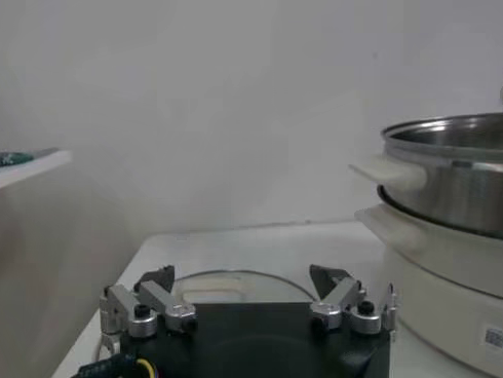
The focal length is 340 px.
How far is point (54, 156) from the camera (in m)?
0.559
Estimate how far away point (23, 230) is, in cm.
76.9
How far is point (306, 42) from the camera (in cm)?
62.4
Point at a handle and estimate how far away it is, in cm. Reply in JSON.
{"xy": [394, 174], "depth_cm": 32.6}
